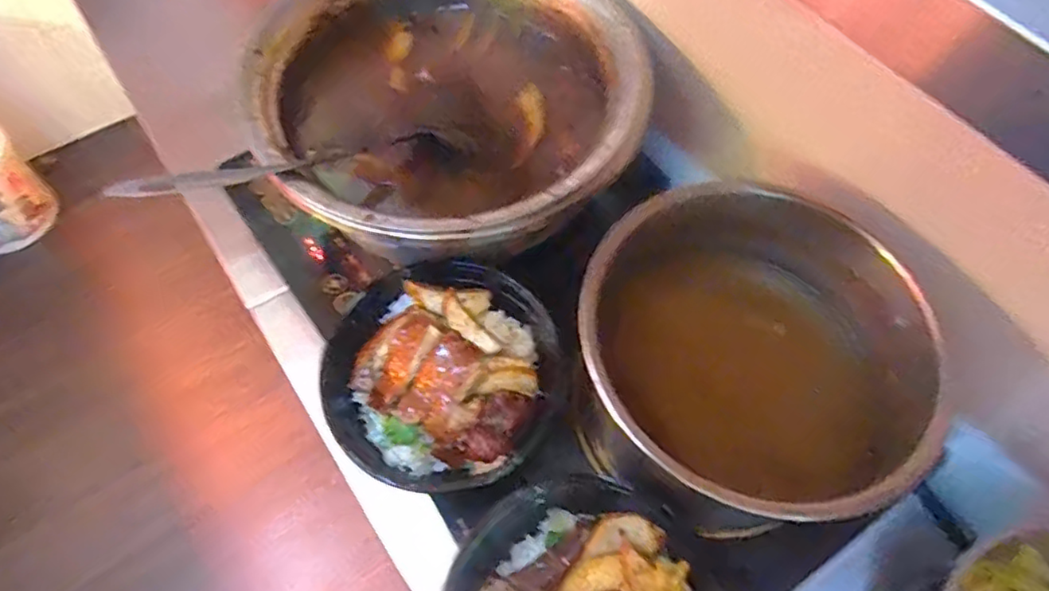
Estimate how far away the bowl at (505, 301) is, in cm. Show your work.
Endpoints: (319, 381), (566, 381)
True size: about 17.9 cm
Size in the image = 566 - 319 = 247 px
Focal length: about 640 px
Distance from the camera = focal length * true size / size in the image = 640 * 17.9 / 247 = 46.4 cm
